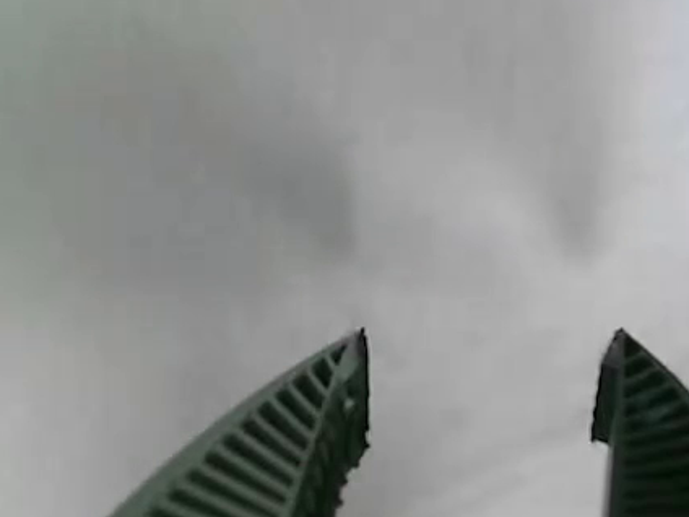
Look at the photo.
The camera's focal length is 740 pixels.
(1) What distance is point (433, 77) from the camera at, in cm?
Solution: Along the camera's viewing axis, point (433, 77) is 12.0 centimeters out.
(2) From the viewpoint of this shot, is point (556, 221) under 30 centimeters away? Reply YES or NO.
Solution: YES
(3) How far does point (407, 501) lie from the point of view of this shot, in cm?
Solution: Point (407, 501) sits 16.0 centimeters from the camera.
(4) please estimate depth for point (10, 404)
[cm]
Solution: In camera coordinates, point (10, 404) has a depth of 15.4 centimeters.
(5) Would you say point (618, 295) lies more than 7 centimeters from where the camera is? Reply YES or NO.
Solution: YES
